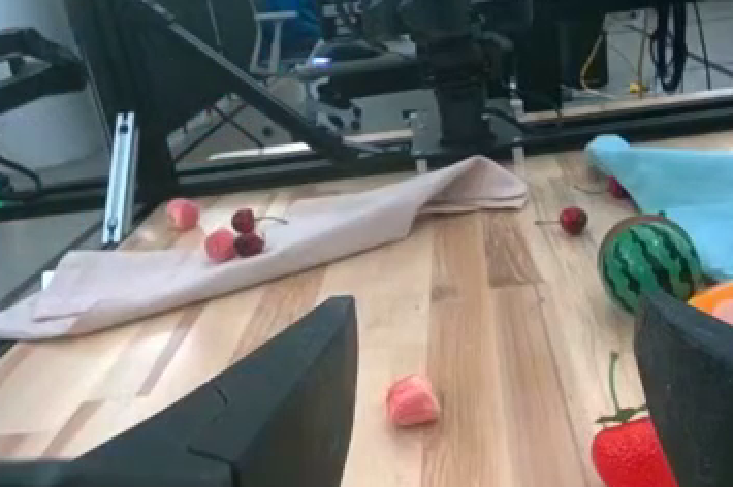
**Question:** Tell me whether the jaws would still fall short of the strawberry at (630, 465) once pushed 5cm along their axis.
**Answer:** Yes

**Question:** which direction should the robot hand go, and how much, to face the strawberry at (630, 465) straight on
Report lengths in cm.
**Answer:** Aligning the claw with the strawberry at (630, 465) in the gripper's frame takes 7cm to the right and 14cm down.

